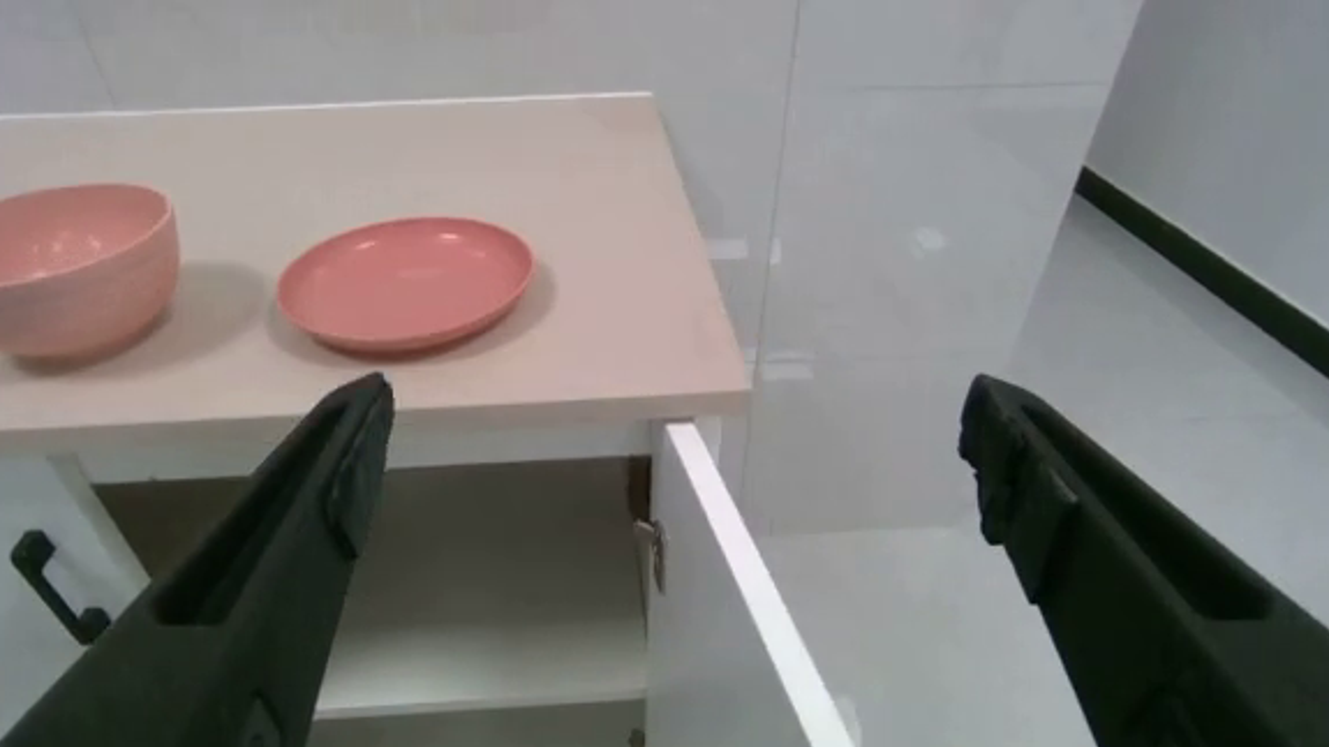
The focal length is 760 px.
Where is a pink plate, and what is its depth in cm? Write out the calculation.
Pixel: (405, 285)
Edge pixels: (280, 284), (528, 284)
Size in pixels = 528 - 280 = 248 px
Actual size ≈ 16.6 cm
Depth = focal length · actual size / size in pixels = 760 · 16.6 / 248 = 50.9 cm
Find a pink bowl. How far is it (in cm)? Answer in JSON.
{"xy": [19, 290], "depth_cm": 40.5}
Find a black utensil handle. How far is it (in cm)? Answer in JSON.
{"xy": [75, 625], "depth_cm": 52.5}
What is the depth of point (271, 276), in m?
0.551
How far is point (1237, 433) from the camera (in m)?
1.444
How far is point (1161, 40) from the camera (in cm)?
180.8
